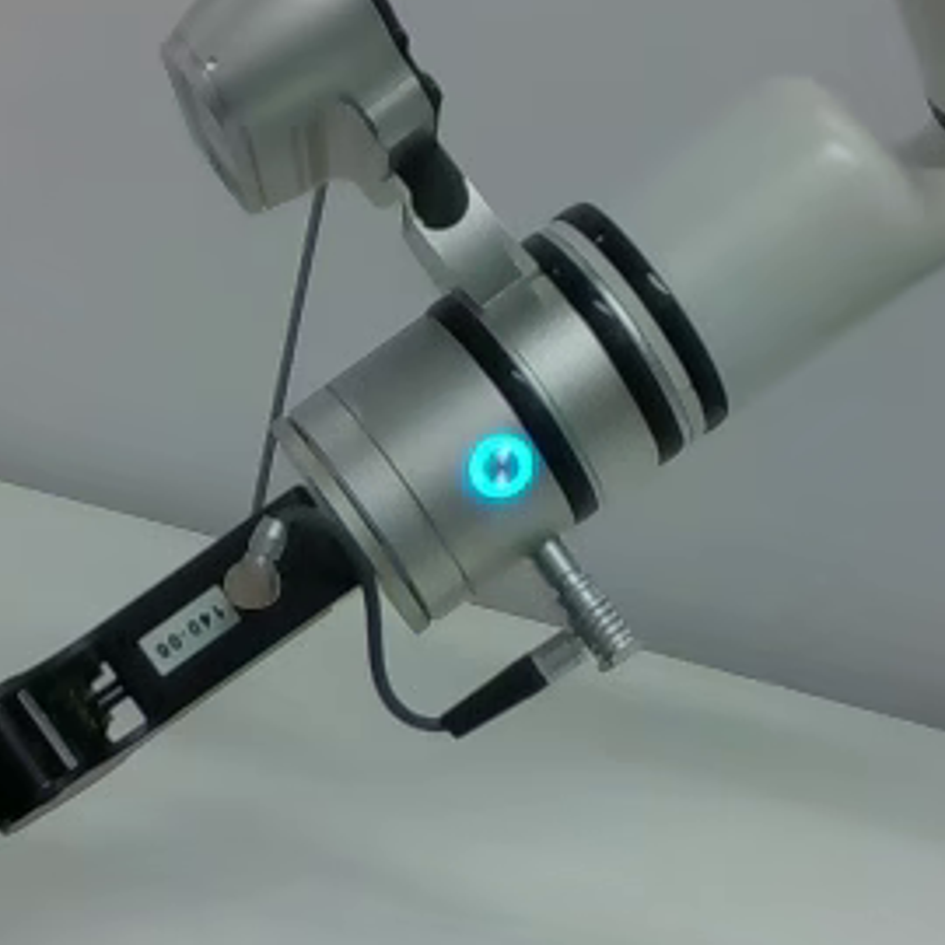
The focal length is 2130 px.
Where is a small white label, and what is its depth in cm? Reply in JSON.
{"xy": [211, 614], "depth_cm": 47.3}
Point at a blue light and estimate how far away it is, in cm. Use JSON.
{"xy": [505, 463], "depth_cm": 45.2}
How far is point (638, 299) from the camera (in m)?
0.451
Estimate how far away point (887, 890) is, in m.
0.658
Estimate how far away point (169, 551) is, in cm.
85.2
